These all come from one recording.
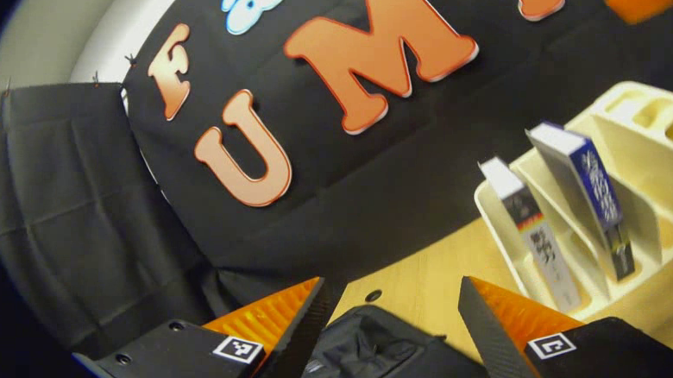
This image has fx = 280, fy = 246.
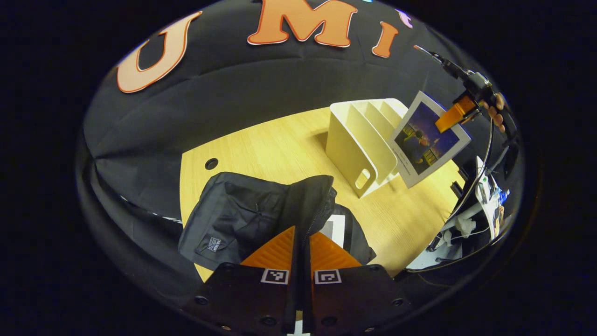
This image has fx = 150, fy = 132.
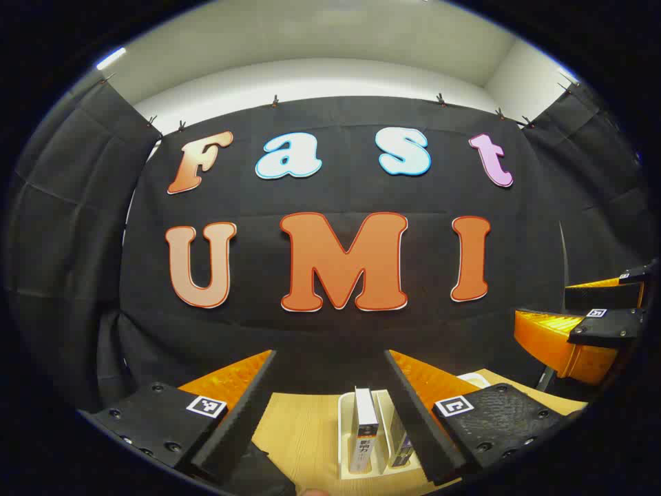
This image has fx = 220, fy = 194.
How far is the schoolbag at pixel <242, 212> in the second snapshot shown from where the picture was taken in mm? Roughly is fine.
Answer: I'd say 322 mm.
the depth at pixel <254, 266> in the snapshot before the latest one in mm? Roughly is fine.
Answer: 72 mm from the camera.
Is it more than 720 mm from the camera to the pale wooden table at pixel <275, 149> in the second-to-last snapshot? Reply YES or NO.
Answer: NO.
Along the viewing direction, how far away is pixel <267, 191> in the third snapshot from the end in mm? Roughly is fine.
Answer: About 784 mm from the camera.
